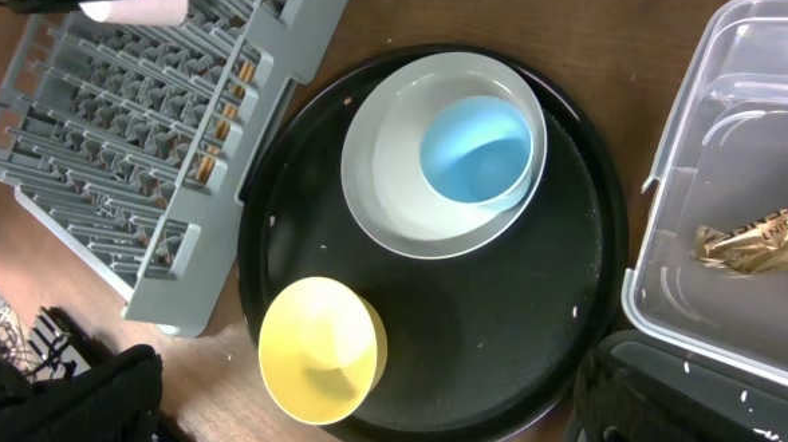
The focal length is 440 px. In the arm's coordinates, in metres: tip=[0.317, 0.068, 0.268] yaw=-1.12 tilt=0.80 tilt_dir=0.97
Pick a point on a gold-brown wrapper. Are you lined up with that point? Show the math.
Gold-brown wrapper: at (752, 240)
Where the gripper would land if it went straight down: (530, 336)
Error right in the image ≈ 0.137 m
Error up in the image ≈ 0.060 m
Image right, in the arm's axes = (cos(yaw), sin(yaw)) = (cos(-1.12), sin(-1.12)) = (0.436, -0.900)
Image up, in the arm's axes = (-sin(yaw), cos(yaw)) = (0.900, 0.436)
Move = error right × image right + error up × image up = 0.137 × (0.436, -0.900) + 0.060 × (0.900, 0.436) = (0.114, -0.097) m
Goal = tip + move = (0.317, 0.068) + (0.114, -0.097) = (0.431, -0.029) m
Distance to move = √(0.114² + (-0.097)²) = 0.150 m
Lined up (within 0.02 m)? 0.150 ≥ 0.02, so no
